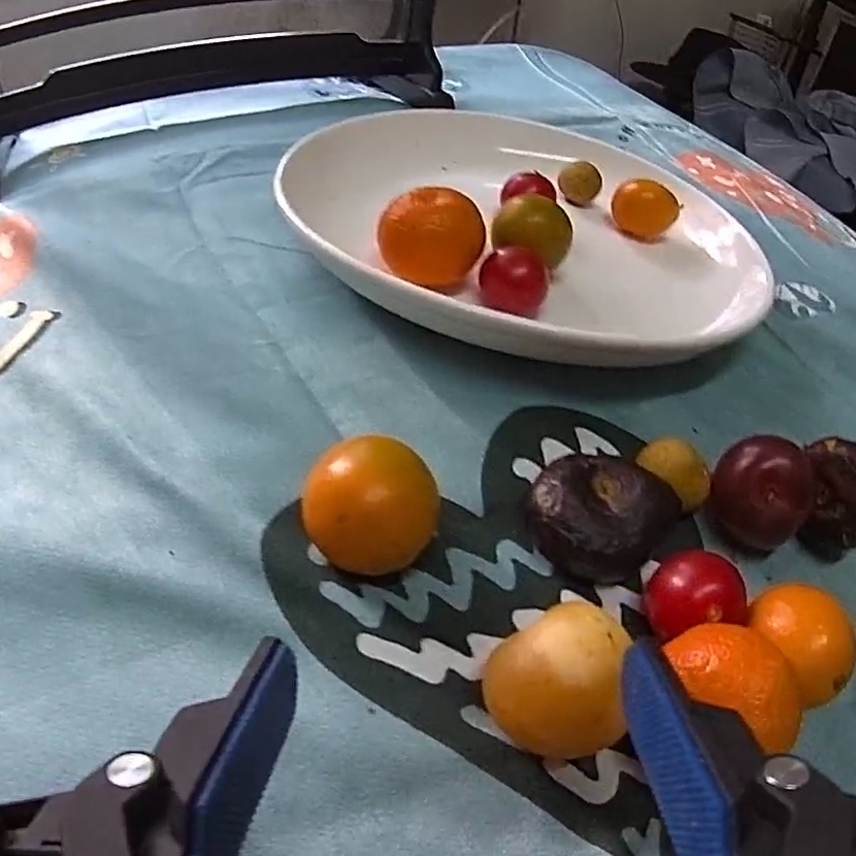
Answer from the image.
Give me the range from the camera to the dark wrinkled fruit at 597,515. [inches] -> It's roughly 7.2 in from the lens.
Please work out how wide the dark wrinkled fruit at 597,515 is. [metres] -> About 0.041 m across.
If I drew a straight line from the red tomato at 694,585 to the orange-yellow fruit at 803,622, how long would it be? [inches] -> About 1.4 in, straight-line.
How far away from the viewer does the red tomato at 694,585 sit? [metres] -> Depth: 0.169 m.
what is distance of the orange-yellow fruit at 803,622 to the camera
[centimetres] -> Somewhere near 15.6 cm.
